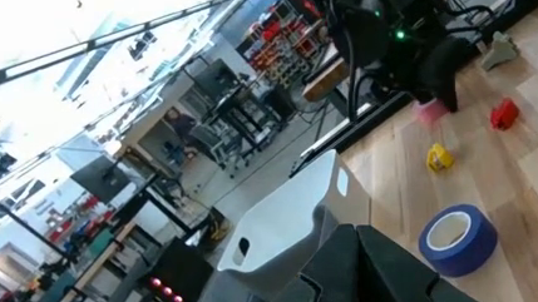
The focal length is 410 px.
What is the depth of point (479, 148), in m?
0.462
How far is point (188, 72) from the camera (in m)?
5.088
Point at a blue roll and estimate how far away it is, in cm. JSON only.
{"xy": [458, 239], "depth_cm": 34.0}
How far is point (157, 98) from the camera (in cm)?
497.9
